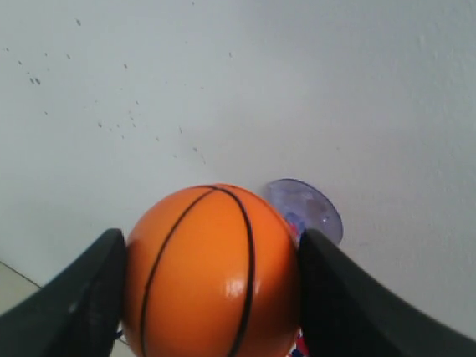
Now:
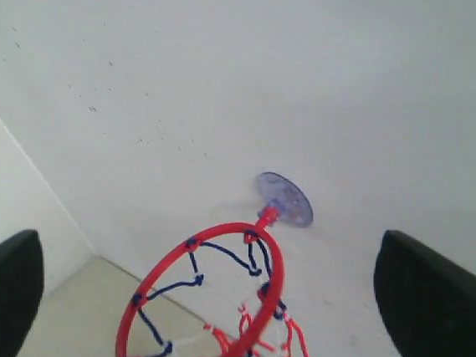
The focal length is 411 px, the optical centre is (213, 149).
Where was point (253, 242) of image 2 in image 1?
hidden
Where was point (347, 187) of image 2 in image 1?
[410, 206]
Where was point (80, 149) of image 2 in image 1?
[2, 131]
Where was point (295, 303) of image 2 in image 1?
hidden
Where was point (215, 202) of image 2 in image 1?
hidden
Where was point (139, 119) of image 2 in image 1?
[105, 99]
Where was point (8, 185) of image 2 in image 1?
out of view
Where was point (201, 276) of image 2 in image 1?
hidden
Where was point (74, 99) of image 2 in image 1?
[8, 65]
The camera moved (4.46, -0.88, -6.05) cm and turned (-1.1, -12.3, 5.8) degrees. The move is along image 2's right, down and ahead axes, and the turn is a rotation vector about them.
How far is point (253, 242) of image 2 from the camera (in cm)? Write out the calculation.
Same point in image 1: hidden, so can't triangulate
Depth ≈ 24.5 cm
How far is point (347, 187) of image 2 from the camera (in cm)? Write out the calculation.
Same point in image 1: (410, 206)
Lens distortion: small
Corrected for the turn = (410, 206) rotated by (1.1, 12.3, -5.8) degrees = (538, 178)
Parallax in x = 538 - 347 = 191 px
Pixels from centre = 538 - 213 = 325 px
Depth = (focal length × move right - pixels from centre × move ahead) / parallax = (411 × 4.46 - 325 × (-6.05)) / 191 = (1833.06 - (-1966.25)) / 191 = 3799.31 / 191 = 19.9 cm
